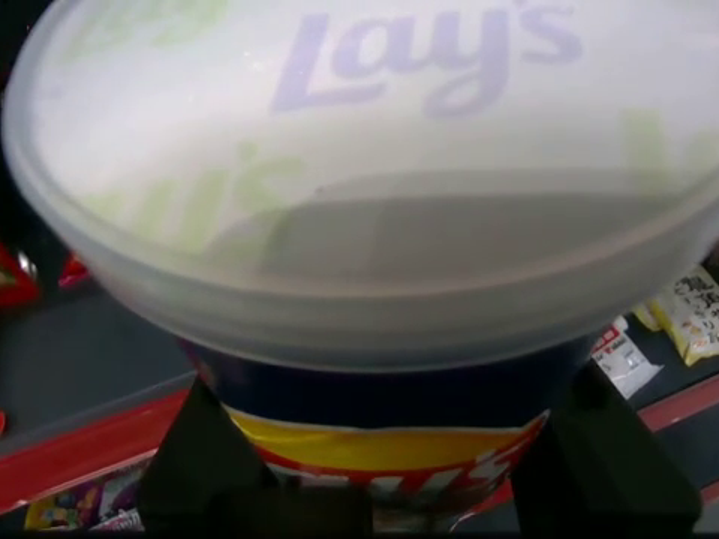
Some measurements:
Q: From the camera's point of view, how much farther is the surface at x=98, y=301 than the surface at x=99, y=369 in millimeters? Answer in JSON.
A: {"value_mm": 62}
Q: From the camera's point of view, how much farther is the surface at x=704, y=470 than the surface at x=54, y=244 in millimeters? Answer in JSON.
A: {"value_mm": 575}
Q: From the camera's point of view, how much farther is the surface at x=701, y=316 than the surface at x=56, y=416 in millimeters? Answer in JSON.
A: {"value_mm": 447}
